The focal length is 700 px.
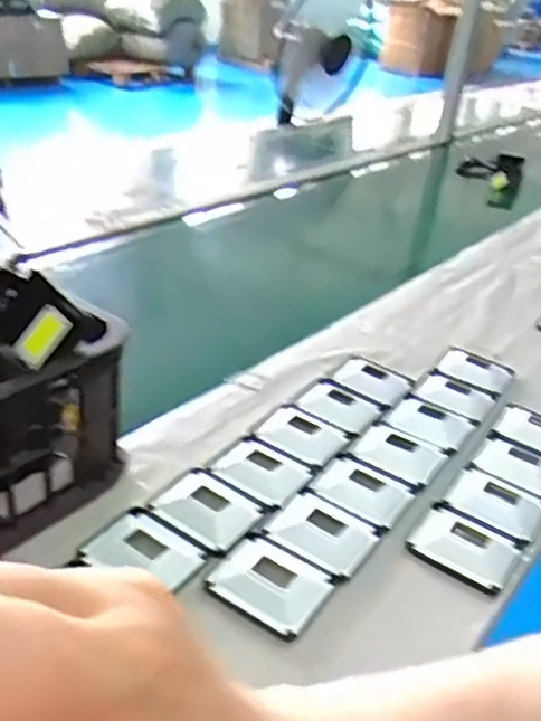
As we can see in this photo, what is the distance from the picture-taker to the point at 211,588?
0.501m

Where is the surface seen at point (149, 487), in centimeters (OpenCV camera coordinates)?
(-10.2, 10.8, 59.1)

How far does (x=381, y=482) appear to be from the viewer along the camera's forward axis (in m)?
0.610

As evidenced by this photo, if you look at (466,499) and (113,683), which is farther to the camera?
(466,499)

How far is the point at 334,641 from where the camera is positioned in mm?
486

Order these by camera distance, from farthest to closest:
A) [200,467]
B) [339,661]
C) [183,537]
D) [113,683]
[200,467], [183,537], [339,661], [113,683]

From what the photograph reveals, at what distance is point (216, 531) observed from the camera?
0.546m

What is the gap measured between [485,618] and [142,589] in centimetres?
43.5

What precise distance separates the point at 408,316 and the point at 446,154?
88.5 cm

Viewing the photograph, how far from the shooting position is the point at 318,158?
176.3cm

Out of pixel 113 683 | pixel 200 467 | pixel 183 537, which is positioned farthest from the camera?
pixel 200 467

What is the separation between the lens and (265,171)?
2.100 metres

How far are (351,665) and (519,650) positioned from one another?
204 millimetres

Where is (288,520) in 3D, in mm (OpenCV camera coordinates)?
(15, 128, 564)

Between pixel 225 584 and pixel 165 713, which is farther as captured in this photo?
pixel 225 584

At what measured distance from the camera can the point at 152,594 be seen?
0.159m

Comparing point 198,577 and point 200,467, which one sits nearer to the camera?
point 198,577

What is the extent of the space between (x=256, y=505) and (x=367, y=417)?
0.622ft

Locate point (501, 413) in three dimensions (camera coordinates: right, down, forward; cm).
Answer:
(24.9, 5.7, 75.8)

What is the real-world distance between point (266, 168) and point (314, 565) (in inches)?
67.25

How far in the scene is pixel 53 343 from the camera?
50.5 centimetres

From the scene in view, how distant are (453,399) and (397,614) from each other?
293 mm

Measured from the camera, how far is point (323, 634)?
0.486m
